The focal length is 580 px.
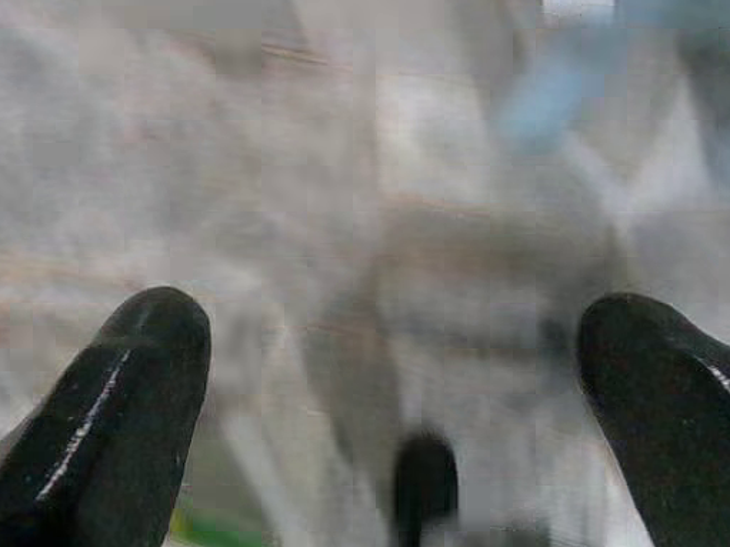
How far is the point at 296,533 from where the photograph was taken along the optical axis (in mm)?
647

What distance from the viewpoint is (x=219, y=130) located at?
72.1 centimetres

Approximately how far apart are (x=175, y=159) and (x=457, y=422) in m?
0.461

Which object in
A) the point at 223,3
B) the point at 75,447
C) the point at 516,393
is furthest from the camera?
the point at 223,3

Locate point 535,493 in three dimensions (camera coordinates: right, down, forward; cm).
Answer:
(18.8, 24.4, 64.6)

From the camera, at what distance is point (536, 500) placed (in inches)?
25.38

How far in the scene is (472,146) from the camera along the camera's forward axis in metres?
0.705

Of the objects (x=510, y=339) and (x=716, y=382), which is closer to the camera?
(x=716, y=382)

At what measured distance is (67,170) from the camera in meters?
0.725

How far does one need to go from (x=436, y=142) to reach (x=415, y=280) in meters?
0.171

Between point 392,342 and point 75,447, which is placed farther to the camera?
point 392,342

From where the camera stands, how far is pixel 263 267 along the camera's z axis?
26.96 inches

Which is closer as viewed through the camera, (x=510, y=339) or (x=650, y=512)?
(x=650, y=512)

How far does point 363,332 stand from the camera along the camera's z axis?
672 mm

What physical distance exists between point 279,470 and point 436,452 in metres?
0.178

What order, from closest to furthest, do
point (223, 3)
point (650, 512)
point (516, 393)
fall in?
point (650, 512)
point (516, 393)
point (223, 3)

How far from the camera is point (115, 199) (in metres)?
0.708

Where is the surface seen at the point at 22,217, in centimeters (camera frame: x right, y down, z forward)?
(-42.2, -6.9, 71.1)

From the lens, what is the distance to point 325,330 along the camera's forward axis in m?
0.673

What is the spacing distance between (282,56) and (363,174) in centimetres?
19.2

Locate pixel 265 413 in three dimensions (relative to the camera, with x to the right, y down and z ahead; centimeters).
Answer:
(-11.4, 16.0, 66.2)

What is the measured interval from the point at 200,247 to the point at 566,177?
1.449 feet
